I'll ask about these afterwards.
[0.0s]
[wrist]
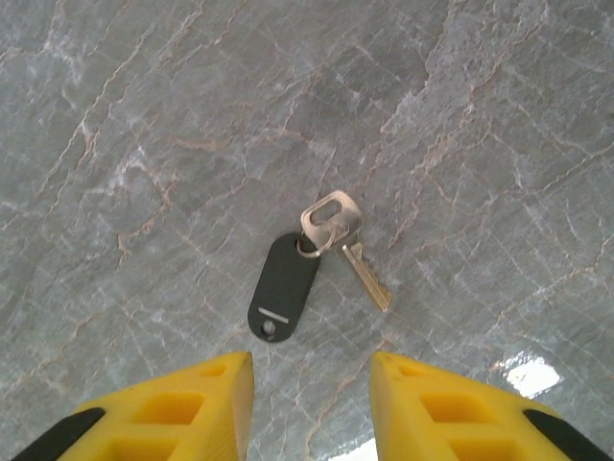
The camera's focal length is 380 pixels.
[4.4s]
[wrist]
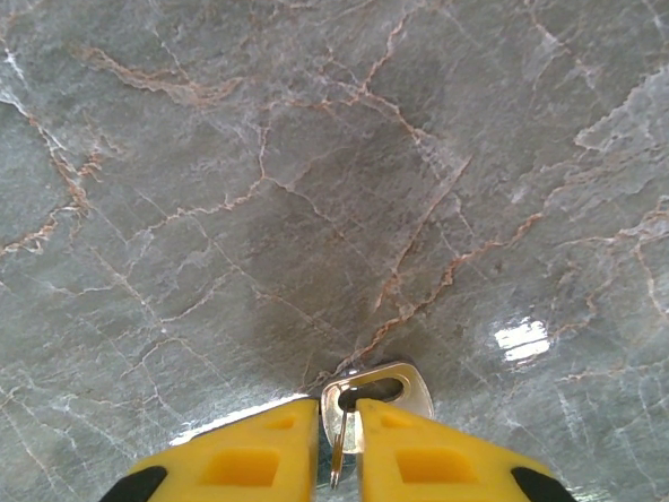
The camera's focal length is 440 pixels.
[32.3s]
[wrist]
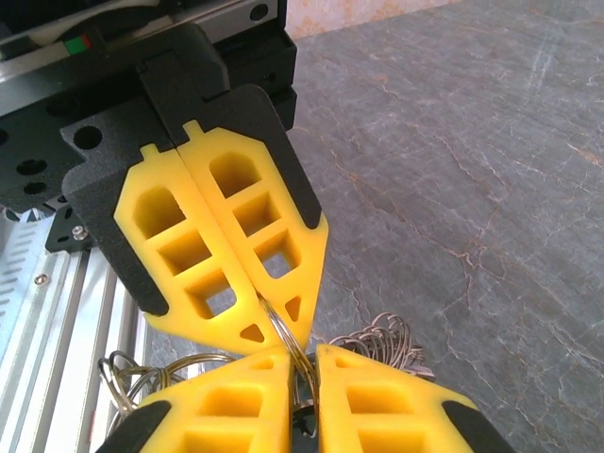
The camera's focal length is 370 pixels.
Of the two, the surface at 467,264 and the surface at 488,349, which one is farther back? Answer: the surface at 467,264
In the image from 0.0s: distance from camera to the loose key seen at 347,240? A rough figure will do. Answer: around 16 centimeters
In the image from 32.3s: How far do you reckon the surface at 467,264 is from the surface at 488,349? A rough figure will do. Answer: around 6 centimeters
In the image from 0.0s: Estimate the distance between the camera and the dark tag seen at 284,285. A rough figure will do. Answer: around 16 centimeters
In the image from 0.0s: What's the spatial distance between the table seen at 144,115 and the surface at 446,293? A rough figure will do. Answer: around 16 centimeters
